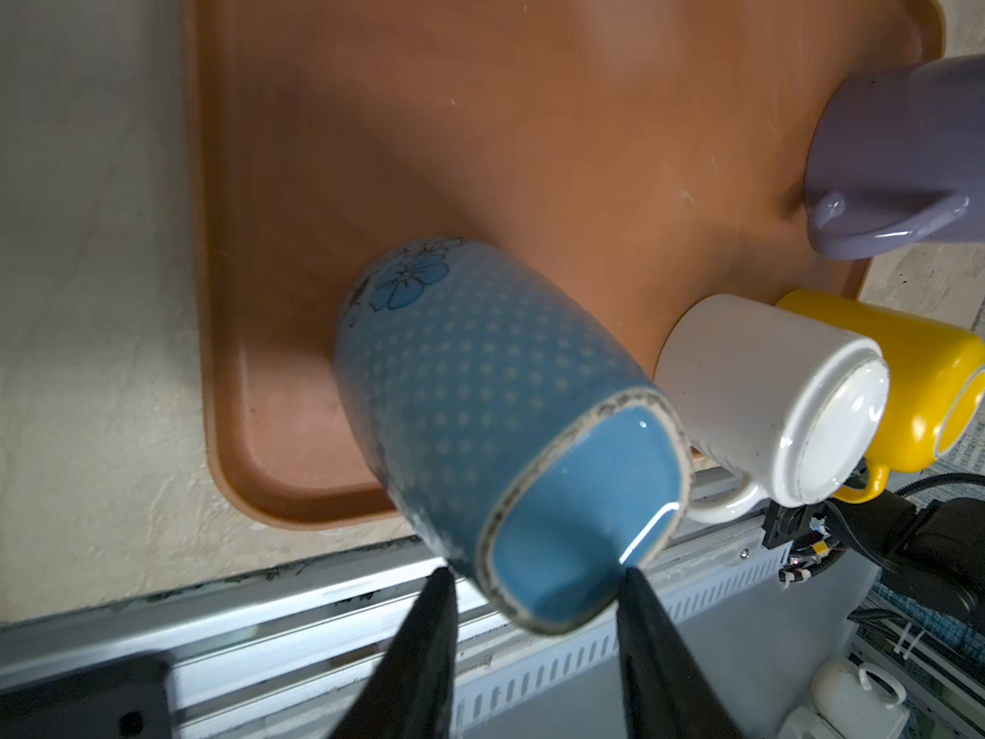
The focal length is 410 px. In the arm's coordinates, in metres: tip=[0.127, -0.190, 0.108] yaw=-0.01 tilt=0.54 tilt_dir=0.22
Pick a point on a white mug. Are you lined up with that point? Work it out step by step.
White mug: pixel (777, 383)
Where the gripper would land: (546, 596)
Offset right in the picture ≈ 0.135 m
Offset up in the picture ≈ 0.008 m
Picture right, in the arm's axes = (cos(yaw), sin(yaw)) = (cos(-0.01), sin(-0.01)) = (1.000, -0.010)
Picture up, in the arm's axes = (-sin(yaw), cos(yaw)) = (0.010, 1.000)
Move = offset right × picture right + offset up × picture up = 0.135 × (1.000, -0.010) + 0.008 × (0.010, 1.000) = (0.135, 0.007) m
Target = tip + move = (0.127, -0.190) + (0.135, 0.007) = (0.262, -0.183) m
Distance to move = √(0.135² + 0.007²) = 0.135 m
Lined up (within 0.02 m)? 0.135 ≥ 0.02, so no
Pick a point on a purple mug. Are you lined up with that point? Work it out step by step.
Purple mug: pixel (940, 145)
Where the gripper would land: (546, 596)
Offset right in the picture ≈ 0.234 m
Offset up in the picture ≈ 0.101 m
Picture right, in the arm's axes = (cos(yaw), sin(yaw)) = (cos(-0.01), sin(-0.01)) = (1.000, -0.010)
Picture up, in the arm's axes = (-sin(yaw), cos(yaw)) = (0.010, 1.000)
Move = offset right × picture right + offset up × picture up = 0.234 × (1.000, -0.010) + 0.101 × (0.010, 1.000) = (0.235, 0.099) m
Target = tip + move = (0.127, -0.190) + (0.235, 0.099) = (0.362, -0.091) m
Distance to move = √(0.235² + 0.099²) = 0.255 m
Lined up (within 0.02 m)? 0.255 ≥ 0.02, so no
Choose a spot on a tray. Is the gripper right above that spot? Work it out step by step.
Tray: pixel (596, 134)
Where the gripper would land: (546, 596)
Offset right in the picture ≈ 0.078 m
Offset up in the picture ≈ 0.103 m
Picture right, in the arm's axes = (cos(yaw), sin(yaw)) = (cos(-0.01), sin(-0.01)) = (1.000, -0.010)
Picture up, in the arm's axes = (-sin(yaw), cos(yaw)) = (0.010, 1.000)
Move = offset right × picture right + offset up × picture up = 0.078 × (1.000, -0.010) + 0.103 × (0.010, 1.000) = (0.079, 0.102) m
Target = tip + move = (0.127, -0.190) + (0.079, 0.102) = (0.206, -0.088) m
Distance to move = √(0.079² + 0.102²) = 0.129 m
Lined up (within 0.02 m)? 0.129 ≥ 0.02, so no
